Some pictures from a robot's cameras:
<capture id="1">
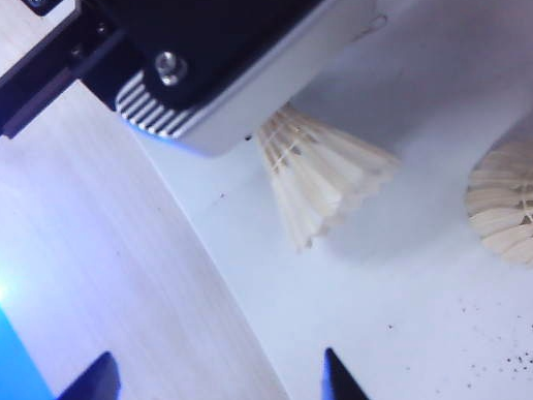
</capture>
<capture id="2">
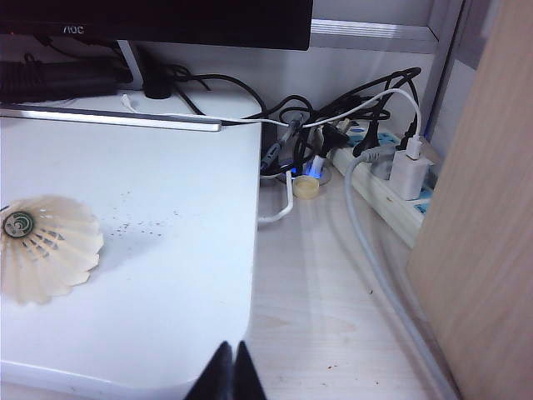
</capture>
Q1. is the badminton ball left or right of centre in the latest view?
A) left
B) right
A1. A) left

